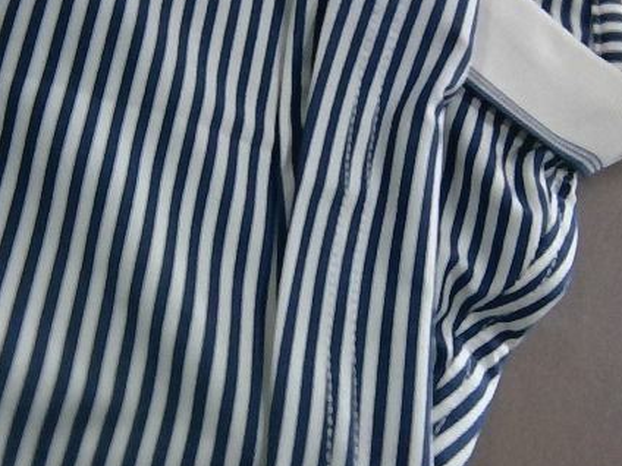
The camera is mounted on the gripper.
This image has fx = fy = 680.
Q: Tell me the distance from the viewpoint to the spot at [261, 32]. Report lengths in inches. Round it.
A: 7
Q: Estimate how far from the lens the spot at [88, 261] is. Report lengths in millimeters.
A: 162
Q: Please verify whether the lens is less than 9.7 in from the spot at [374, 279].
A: Yes.
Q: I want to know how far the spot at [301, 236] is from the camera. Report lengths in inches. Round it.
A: 7
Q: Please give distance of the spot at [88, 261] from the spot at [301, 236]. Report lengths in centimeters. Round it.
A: 5
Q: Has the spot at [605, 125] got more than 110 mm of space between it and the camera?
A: Yes.
